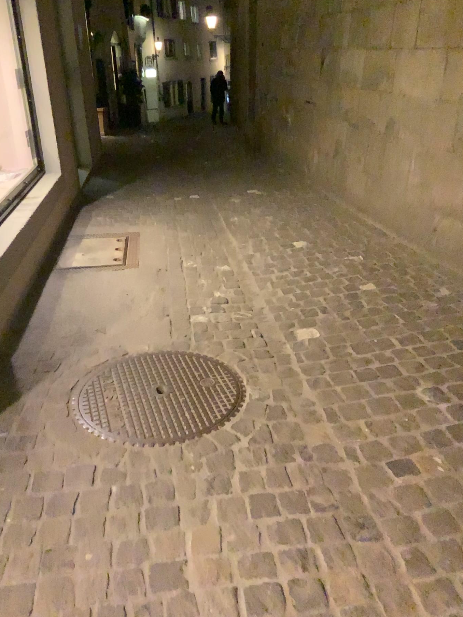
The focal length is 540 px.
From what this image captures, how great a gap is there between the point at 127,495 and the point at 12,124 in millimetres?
2950

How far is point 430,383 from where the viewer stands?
7.54ft

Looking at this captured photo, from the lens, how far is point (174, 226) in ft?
14.7

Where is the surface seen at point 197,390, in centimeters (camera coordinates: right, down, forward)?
(-15, 35, 234)

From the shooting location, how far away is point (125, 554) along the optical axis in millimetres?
1591

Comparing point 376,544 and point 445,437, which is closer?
point 376,544

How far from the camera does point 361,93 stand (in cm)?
451

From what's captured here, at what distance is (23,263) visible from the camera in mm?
3071

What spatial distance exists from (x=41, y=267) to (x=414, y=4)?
9.94ft

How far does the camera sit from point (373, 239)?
4022 mm

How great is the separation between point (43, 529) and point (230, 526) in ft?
1.87

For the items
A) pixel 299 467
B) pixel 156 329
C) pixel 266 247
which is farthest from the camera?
pixel 266 247

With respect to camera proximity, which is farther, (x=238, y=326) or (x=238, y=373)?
(x=238, y=326)

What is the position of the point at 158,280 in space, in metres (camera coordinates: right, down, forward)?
(-0.46, -0.18, 3.47)

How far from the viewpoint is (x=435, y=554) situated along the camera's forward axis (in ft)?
5.15

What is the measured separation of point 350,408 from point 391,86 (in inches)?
110

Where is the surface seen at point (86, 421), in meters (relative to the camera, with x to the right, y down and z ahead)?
(-0.57, 0.44, 2.15)

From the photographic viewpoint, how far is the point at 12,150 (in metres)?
3.78

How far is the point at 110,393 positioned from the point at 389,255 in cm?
223

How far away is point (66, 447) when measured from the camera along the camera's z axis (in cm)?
201

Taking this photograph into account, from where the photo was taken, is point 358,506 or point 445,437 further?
point 445,437

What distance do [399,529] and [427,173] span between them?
8.55ft

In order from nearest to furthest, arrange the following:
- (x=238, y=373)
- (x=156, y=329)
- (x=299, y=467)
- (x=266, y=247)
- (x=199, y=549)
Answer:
(x=199, y=549) → (x=299, y=467) → (x=238, y=373) → (x=156, y=329) → (x=266, y=247)
